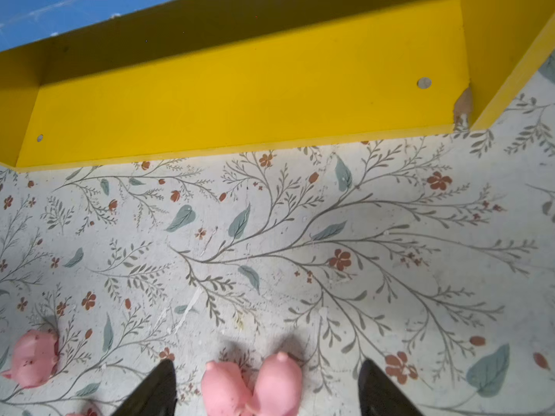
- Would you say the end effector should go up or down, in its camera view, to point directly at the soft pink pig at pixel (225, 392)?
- Seen from the hand camera, aiming at the soft pink pig at pixel (225, 392) calls for a shift down.
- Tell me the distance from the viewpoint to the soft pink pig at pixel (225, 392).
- Measured from the camera, the soft pink pig at pixel (225, 392) is 6.9 inches away.
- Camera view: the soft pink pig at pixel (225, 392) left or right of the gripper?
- To line up with the soft pink pig at pixel (225, 392), the gripper must shift left.
